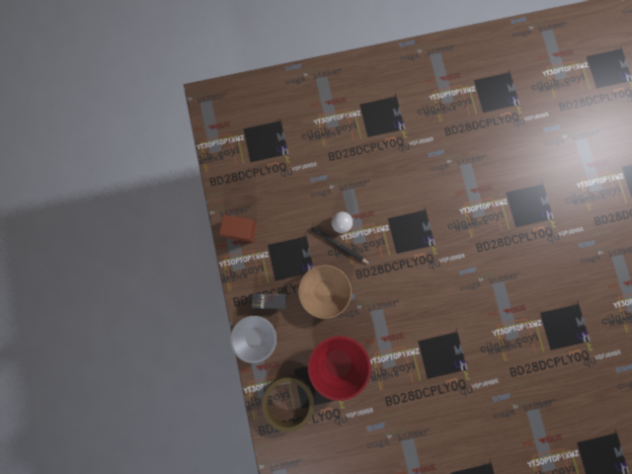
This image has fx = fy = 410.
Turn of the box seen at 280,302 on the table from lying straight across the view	1 degree
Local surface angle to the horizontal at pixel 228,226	0 degrees
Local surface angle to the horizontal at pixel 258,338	0 degrees
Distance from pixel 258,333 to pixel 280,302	0.073 m
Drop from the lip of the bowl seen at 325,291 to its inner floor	0.030 m
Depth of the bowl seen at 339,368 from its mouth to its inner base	0.045 m
